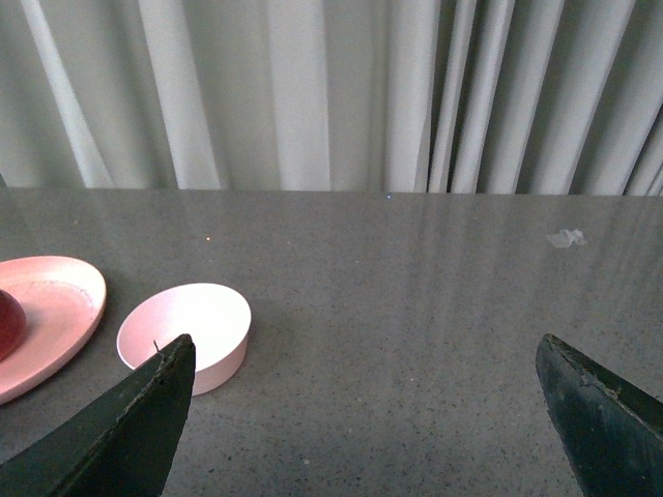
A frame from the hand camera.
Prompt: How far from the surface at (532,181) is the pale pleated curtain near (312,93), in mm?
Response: 410mm

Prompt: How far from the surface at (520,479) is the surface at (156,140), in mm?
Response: 734mm

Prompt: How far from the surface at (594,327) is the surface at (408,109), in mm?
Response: 397mm

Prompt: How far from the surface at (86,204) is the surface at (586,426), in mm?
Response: 808mm

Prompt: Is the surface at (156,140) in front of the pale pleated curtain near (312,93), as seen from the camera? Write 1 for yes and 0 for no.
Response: 0

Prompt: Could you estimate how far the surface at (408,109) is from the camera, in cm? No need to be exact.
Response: 64cm

